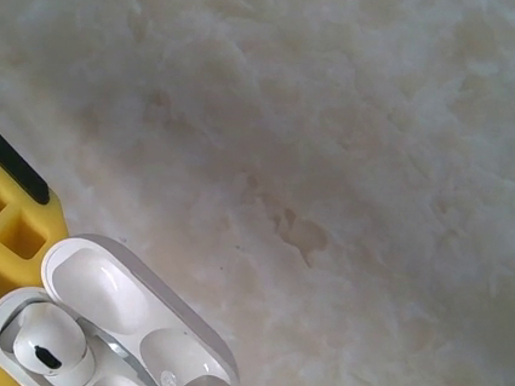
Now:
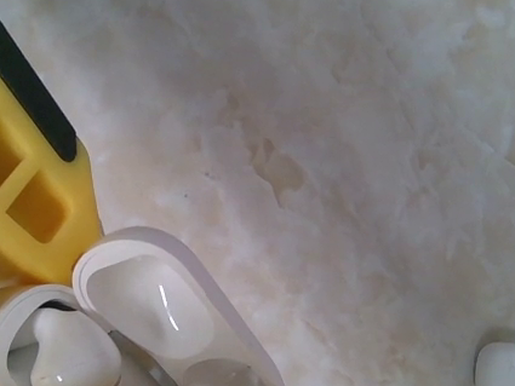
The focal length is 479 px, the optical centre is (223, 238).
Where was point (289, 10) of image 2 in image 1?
[290, 99]
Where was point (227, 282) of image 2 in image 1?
[269, 343]
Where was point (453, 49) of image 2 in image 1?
[452, 101]
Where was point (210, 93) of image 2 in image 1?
[231, 178]
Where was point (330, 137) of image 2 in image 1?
[346, 198]
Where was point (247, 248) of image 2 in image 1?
[284, 309]
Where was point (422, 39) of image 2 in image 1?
[419, 99]
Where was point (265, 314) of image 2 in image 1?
[311, 370]
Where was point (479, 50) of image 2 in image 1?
[478, 97]
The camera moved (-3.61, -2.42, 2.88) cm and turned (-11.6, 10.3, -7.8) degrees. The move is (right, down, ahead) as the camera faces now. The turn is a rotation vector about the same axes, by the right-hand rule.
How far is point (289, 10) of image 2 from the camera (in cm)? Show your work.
Same point in image 1: (290, 99)
Lens distortion: small
Without the rotation = (290, 99) rotated by (11.6, -10.3, 7.8) degrees = (232, -6)
Disparity in x = 232 - 289 = -57 px
Pixels from centre = 232 - 223 = 9 px
Depth = (focal length * move right - pixels from centre * move ahead) / disparity = (479 * (-3.61) - 9 * 2.88) / (-57) = (-1729.19 - 25.92) / (-57) = -1755.11 / (-57) = 30.8 cm
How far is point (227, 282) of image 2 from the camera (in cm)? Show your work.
Same point in image 1: (269, 343)
Lens distortion: small
Without the rotation = (269, 343) rotated by (11.6, -10.3, 7.8) degrees = (175, 244)
Disparity in x = 175 - 227 = -52 px
Pixels from centre = 175 - 223 = -48 px
Depth = (focal length * move right - pixels from centre * move ahead) / disparity = (479 * (-3.61) - (-48) * 2.88) / (-52) = (-1729.19 - (-138.24)) / (-52) = -1590.95 / (-52) = 30.6 cm
